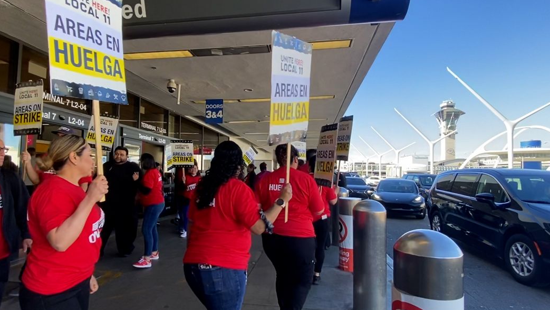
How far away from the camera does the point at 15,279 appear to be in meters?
4.71

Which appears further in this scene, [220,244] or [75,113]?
[75,113]

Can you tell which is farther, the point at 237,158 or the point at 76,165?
the point at 237,158

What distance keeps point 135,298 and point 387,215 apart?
984 centimetres

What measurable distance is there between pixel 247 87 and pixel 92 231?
283 inches

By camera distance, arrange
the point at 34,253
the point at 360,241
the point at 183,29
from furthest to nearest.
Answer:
1. the point at 360,241
2. the point at 183,29
3. the point at 34,253

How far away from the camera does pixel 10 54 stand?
18.7 feet

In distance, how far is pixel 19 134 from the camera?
4005mm

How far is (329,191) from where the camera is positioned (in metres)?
4.55

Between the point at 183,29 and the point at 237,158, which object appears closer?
the point at 237,158

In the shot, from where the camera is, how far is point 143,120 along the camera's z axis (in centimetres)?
994

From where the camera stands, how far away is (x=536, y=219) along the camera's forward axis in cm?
509

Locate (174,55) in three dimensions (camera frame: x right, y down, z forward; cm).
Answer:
(-194, -192, 629)

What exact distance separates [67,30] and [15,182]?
71.5 inches

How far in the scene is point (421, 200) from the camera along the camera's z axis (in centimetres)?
1149

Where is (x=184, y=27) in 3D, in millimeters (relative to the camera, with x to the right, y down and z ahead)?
(-861, -1203, 3088)

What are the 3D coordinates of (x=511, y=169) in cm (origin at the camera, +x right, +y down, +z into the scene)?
(469, 28, 661)

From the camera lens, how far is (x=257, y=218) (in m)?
2.13

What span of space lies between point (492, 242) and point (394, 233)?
3.12 meters

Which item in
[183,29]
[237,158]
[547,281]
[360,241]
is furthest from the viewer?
[547,281]

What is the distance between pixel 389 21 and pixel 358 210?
207 centimetres

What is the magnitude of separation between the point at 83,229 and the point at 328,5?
257cm

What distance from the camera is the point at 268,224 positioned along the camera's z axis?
7.25 feet
